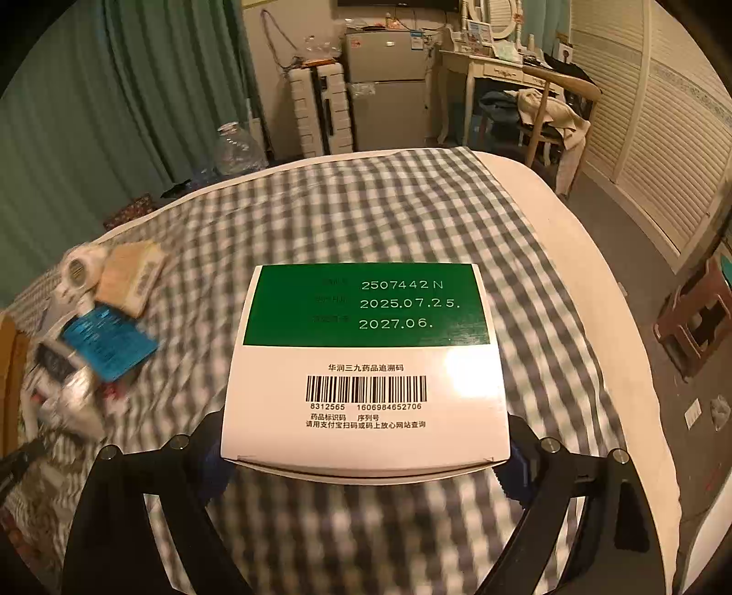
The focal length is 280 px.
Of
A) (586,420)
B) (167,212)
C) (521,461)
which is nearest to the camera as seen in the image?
(521,461)

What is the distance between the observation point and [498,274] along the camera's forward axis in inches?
7.61

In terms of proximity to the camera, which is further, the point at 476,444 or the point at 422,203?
the point at 422,203

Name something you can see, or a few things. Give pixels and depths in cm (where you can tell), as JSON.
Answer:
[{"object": "tan box", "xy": [131, 277], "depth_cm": 19.3}, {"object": "blue packet", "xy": [108, 341]}, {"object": "checked cloth", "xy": [348, 215], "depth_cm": 24.4}]

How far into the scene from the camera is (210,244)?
0.221 m

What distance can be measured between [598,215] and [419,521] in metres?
1.763

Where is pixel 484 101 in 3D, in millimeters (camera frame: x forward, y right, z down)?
(982, 560, -971)

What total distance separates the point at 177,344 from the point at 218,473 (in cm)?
16.5

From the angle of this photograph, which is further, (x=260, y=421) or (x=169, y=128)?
(x=169, y=128)

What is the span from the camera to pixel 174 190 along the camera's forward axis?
5.299 feet

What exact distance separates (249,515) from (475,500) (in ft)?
0.437

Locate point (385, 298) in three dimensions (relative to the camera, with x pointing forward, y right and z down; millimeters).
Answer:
(99, 7, -3)

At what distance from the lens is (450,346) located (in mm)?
89

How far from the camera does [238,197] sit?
25.1 cm

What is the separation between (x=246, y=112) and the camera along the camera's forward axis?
1.361m

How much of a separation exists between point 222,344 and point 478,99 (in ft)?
5.243

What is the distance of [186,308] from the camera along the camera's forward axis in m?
0.209

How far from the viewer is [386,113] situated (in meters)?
1.208
